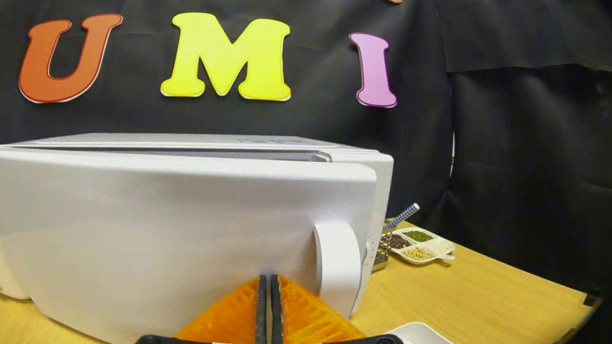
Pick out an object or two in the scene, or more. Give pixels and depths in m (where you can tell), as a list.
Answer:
- microwave (184, 225): 0.128 m
- table (488, 298)
- striped straw (402, 216): 0.394 m

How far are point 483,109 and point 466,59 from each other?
0.775 ft

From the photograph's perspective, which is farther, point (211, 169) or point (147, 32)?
point (147, 32)

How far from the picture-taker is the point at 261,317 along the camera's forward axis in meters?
0.095

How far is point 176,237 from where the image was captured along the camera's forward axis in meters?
0.128

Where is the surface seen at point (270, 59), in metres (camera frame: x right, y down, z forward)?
(-0.092, -0.360, 0.655)

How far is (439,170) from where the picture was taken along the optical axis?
0.888 meters

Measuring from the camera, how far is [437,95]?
846 mm

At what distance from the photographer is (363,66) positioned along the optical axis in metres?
0.732

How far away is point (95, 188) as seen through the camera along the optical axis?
10.9cm

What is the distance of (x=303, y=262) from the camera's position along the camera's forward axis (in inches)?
6.04

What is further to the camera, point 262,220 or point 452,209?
point 452,209

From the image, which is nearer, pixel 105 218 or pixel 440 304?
pixel 105 218

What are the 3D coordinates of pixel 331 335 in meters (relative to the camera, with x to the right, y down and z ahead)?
(0.013, 0.074, 0.083)

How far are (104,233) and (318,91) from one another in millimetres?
682

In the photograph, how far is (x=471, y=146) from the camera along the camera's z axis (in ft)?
2.729

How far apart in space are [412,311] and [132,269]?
354 mm

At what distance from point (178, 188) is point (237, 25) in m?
0.698
